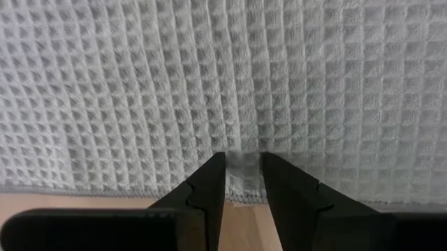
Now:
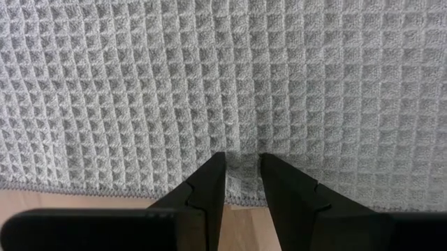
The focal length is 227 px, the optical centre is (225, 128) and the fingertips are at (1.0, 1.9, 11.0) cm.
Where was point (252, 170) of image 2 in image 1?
[254, 169]
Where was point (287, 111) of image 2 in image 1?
[287, 110]
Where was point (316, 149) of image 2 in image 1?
[317, 147]
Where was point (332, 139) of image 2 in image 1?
[333, 136]
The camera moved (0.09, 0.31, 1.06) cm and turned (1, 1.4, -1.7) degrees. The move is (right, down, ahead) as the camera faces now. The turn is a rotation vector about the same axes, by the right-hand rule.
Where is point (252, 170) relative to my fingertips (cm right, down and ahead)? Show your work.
Match in image 1: (254, 169)
Lens distortion: small
Corrected for the turn = (254, 169) rotated by (-1, -1.4, 1.7) degrees = (247, 174)
Shift in x = 247 − 252 = -5 px, too small to triangulate
Depth ≈ 11.0 cm
Right of the camera = (x − centre x) × depth / focal length = (252 − 225) × 11.0 / 227 = 1.3 cm
Down from the camera = (y − centre y) × depth / focal length = (170 − 128) × 11.0 / 227 = 2.0 cm
Offset = (right, down, depth) − fingertips = (1.3, 2.0, 11.0) − (1.0, 1.9, 11.0) = (0.3, 0.1, 0.0) cm
If I closed now, would that point be between the fingertips? yes
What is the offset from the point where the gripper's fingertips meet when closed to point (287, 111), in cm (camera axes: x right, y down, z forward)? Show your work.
Match in image 1: (287, 110)
Lens distortion: small
Corrected for the turn = (287, 110) rotated by (-1, -1.4, 1.7) degrees = (281, 116)
Shift in x = 281 − 287 = -6 px, too small to triangulate
Depth ≈ 10.2 cm
Right of the camera = (x − centre x) × depth / focal length = (287 − 225) × 10.2 / 227 = 2.8 cm
Down from the camera = (y − centre y) × depth / focal length = (111 − 128) × 10.2 / 227 = -0.8 cm
Offset = (right, down, depth) − fingertips = (2.8, -0.8, 10.2) − (1.0, 1.9, 11.0) = (1.8, -2.7, -0.8) cm
If I closed now, would that point be between the fingertips? no
